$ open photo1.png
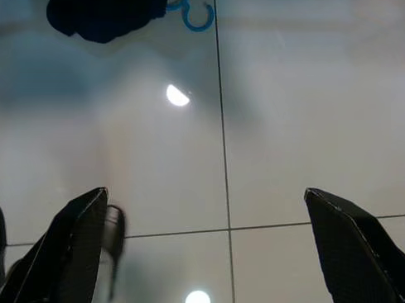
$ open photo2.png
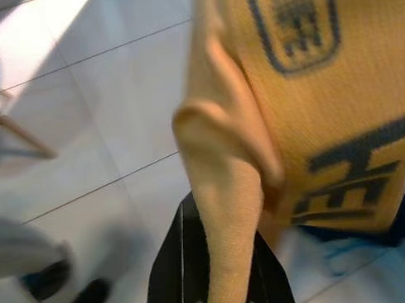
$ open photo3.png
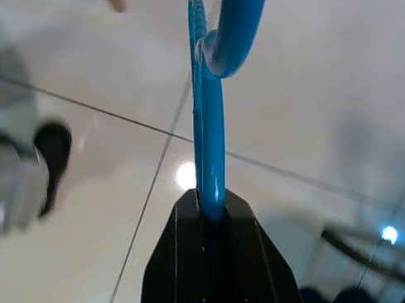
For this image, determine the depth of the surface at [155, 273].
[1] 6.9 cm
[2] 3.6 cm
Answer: 1
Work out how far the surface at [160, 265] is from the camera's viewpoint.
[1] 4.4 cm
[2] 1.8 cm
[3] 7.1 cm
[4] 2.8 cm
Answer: 3
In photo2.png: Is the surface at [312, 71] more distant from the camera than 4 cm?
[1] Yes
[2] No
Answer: 1
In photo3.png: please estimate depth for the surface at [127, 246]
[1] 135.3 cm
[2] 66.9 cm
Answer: 2
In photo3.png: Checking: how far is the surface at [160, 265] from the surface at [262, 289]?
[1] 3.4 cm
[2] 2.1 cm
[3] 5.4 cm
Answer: 2
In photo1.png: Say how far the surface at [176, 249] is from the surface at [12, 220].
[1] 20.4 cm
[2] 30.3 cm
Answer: 2
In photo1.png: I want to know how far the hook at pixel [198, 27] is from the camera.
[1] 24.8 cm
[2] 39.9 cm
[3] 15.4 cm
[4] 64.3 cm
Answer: 4
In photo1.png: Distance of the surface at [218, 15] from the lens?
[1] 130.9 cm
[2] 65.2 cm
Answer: 2
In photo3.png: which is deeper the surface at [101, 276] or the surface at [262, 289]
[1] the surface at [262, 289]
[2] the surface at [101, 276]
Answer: 2
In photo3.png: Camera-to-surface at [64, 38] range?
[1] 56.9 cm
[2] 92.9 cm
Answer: 1
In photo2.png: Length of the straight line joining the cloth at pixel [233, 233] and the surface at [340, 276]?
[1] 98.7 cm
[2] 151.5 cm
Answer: 1
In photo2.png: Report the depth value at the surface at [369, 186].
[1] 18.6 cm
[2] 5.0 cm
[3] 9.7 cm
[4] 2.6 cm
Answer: 3
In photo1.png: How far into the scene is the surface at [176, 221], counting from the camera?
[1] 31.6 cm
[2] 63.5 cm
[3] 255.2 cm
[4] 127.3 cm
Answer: 2
